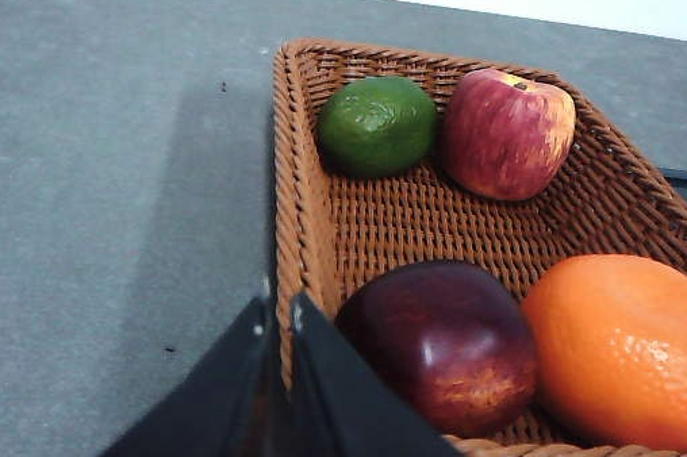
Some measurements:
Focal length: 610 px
Q1. Suppose the picture is spun 180°: on which side of the green lime does the orange fruit at (616, 318) land, right or left?
[A] right
[B] left
A1. [B] left

Q2. If columns are counted from the image's right edge, is the red-yellow apple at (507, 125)'s column number minus the green lime's negative or positive?
[A] negative
[B] positive
A2. [A] negative

Q3. Measuring x from the photo's centre, increasing to the left, is the orange fruit at (616, 318)'s horizontal error positive or negative?
[A] positive
[B] negative
A3. [B] negative

Q4. If a background remover erased everything farther away than the nearer of the red-yellow apple and the orange fruit at (616, 318), would the red-yellow apple be erased?
[A] yes
[B] no
A4. [A] yes

Q5. Is a leftward sweep from the image centre the one that risks meeting the red-yellow apple?
[A] no
[B] yes
A5. [A] no

